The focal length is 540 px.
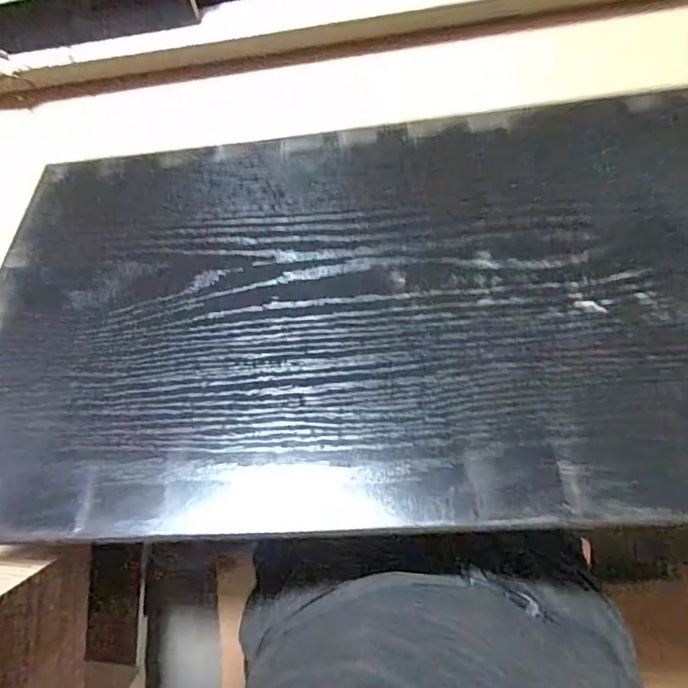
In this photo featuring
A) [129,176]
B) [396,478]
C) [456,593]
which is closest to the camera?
[396,478]

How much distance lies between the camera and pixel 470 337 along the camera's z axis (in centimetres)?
40.6

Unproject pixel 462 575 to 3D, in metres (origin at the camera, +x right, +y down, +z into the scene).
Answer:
(0.087, 0.173, 0.421)

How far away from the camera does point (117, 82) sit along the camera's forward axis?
0.62 meters

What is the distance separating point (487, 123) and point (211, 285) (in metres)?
0.32

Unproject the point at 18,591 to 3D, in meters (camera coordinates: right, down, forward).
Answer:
(-0.489, 0.371, 0.801)

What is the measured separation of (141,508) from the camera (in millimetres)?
362

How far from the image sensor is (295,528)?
34.9cm

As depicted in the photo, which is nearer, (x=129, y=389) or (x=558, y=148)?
(x=129, y=389)

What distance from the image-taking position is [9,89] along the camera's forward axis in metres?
0.55

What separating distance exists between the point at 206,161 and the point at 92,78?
0.627ft

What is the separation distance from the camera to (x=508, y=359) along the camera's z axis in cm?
39.5

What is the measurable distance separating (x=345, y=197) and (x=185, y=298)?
0.17 metres

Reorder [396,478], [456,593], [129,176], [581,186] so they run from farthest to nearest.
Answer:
[129,176]
[581,186]
[456,593]
[396,478]

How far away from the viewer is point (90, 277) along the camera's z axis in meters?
0.48

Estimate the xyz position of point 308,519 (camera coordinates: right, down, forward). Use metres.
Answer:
(-0.023, 0.111, 0.349)

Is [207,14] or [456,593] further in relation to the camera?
[207,14]

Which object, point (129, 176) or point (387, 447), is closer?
point (387, 447)

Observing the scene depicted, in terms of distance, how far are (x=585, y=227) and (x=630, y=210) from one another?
1.58 inches

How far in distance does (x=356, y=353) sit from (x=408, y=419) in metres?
0.07

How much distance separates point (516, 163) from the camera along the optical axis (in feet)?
1.64

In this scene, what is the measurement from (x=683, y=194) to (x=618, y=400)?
205mm

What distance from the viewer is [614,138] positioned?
50.6cm
